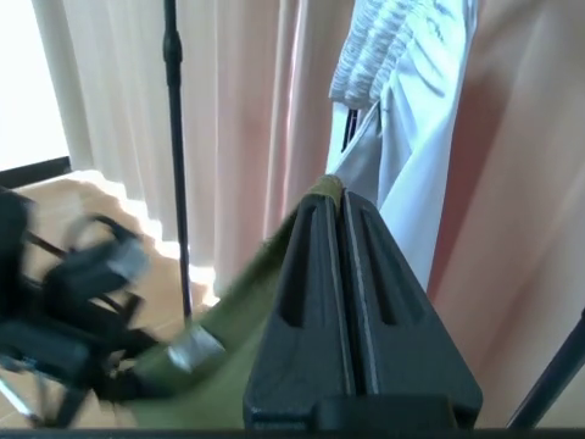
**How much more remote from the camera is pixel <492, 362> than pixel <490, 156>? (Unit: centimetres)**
roughly 14.0 centimeters

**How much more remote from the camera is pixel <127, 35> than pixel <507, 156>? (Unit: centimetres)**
roughly 37.9 centimeters

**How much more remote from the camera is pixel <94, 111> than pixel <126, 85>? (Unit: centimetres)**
roughly 18.9 centimeters

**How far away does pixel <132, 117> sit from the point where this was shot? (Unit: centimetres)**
roughly 107.3 centimeters

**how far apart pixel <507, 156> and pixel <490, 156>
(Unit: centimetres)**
roughly 2.3 centimeters

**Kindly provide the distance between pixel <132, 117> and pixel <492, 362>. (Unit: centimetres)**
roughly 102.3 centimeters

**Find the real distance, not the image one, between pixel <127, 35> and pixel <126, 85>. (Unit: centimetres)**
roughly 13.2 centimeters

